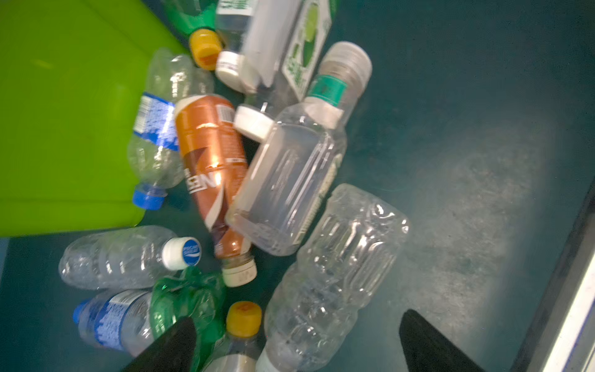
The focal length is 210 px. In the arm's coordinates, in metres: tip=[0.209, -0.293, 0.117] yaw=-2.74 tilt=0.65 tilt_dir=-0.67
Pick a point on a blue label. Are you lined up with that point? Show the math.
Blue label: pixel (153, 123)
Where the gripper would land if lowered straight down: (317, 287)
Gap right in the image ≈ -0.155 m
Gap up in the image ≈ 0.130 m
Image right, in the arm's axes = (cos(yaw), sin(yaw)) = (cos(-2.74), sin(-2.74)) = (-0.920, -0.391)
Image up, in the arm's axes = (-sin(yaw), cos(yaw)) = (0.391, -0.920)
Move = gap right * image right + gap up * image up = -0.155 * (-0.920, -0.391) + 0.130 * (0.391, -0.920) = (0.193, -0.059) m
Goal = tip + move = (0.209, -0.293) + (0.193, -0.059) = (0.402, -0.352) m
Length of the move = sqrt(0.193^2 + (-0.059)^2) = 0.202 m
Lined up (within 0.02 m)? 0.202 >= 0.02, so no
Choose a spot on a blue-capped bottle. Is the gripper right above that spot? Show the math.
Blue-capped bottle: pixel (176, 80)
Where the gripper would land if lowered straight down: (317, 287)
Gap right in the image ≈ -0.129 m
Gap up in the image ≈ 0.164 m
Image right, in the arm's axes = (cos(yaw), sin(yaw)) = (cos(-2.74), sin(-2.74)) = (-0.920, -0.391)
Image up, in the arm's axes = (-sin(yaw), cos(yaw)) = (0.391, -0.920)
Move = gap right * image right + gap up * image up = -0.129 * (-0.920, -0.391) + 0.164 * (0.391, -0.920) = (0.183, -0.100) m
Goal = tip + move = (0.209, -0.293) + (0.183, -0.100) = (0.392, -0.393) m
Length of the move = sqrt(0.183^2 + (-0.100)^2) = 0.209 m
Lined up (within 0.02 m)? 0.209 >= 0.02, so no
